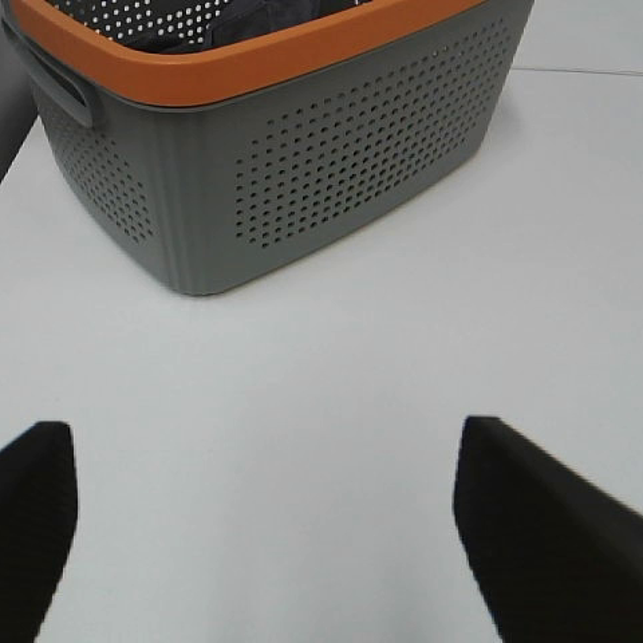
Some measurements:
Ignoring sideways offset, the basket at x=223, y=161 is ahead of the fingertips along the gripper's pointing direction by 0.279 m.
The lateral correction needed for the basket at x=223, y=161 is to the left.
